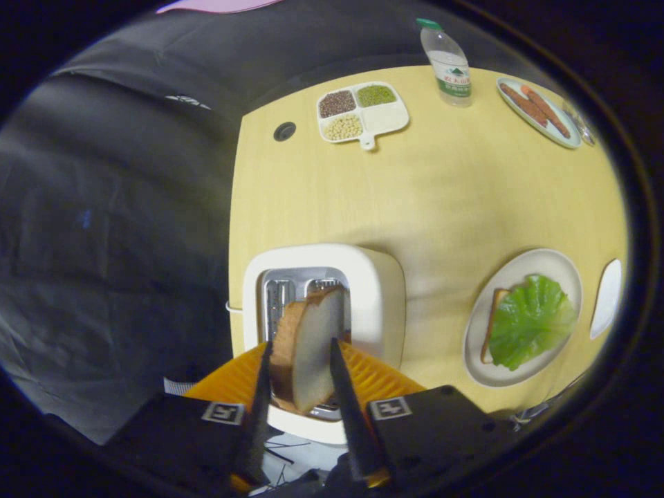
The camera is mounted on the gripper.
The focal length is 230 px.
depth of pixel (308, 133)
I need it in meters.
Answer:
0.395 m
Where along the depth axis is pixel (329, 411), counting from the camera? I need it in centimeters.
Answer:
14.3 cm
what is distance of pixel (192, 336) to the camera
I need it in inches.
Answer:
21.5 in
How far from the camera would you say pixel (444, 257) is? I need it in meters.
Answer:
0.273 m
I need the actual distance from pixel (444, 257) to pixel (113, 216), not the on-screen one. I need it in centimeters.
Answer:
69.7 cm
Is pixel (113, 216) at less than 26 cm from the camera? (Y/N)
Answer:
N
